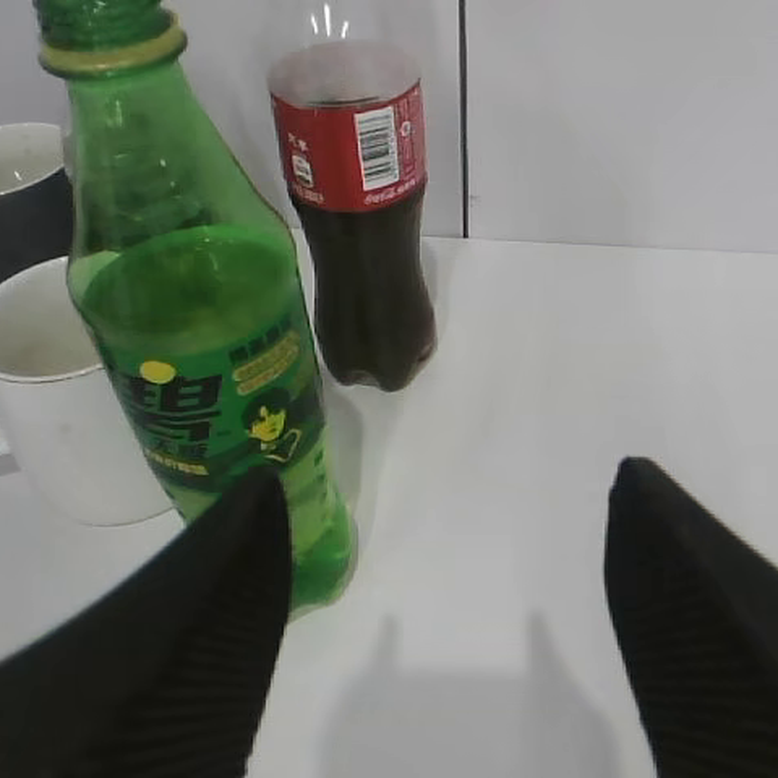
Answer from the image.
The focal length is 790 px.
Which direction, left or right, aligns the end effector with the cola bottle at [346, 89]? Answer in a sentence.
Aligning the TCP with the cola bottle at [346, 89] requires a shift to the left.
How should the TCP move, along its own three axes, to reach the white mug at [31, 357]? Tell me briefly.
It's 18.3 cm left, 7.4 cm down and 23.2 cm forward.
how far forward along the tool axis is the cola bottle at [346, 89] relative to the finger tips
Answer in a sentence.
Moving straight along its axis, the tool tip reaches the level of the cola bottle at [346, 89] after 23.4 cm.
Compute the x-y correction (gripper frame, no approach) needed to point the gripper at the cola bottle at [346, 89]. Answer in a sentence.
It's 3.7 cm left and 4.0 cm up in the gripper's frame.
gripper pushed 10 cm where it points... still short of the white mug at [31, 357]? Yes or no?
yes
